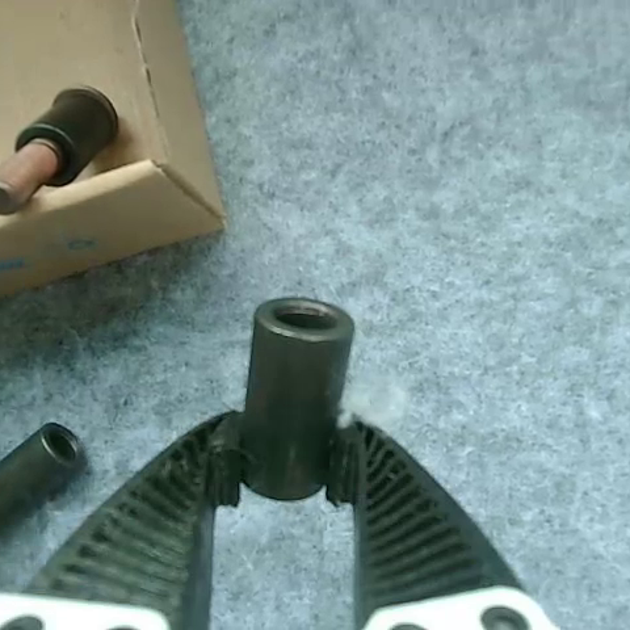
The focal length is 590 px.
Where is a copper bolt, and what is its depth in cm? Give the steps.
Location: (15, 180)
Edge pixels: (6, 160), (35, 191)
Size in pixels = √((35 − 6)² + (191 − 160)²) = 42 px
True size ≈ 1.0 cm
Depth = focal length × true size ÷ size in pixels = 590 × 1.0 ÷ 42 = 14.0 cm
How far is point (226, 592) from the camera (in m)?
0.18
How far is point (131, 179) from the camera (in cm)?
14.6
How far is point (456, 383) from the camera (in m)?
0.17
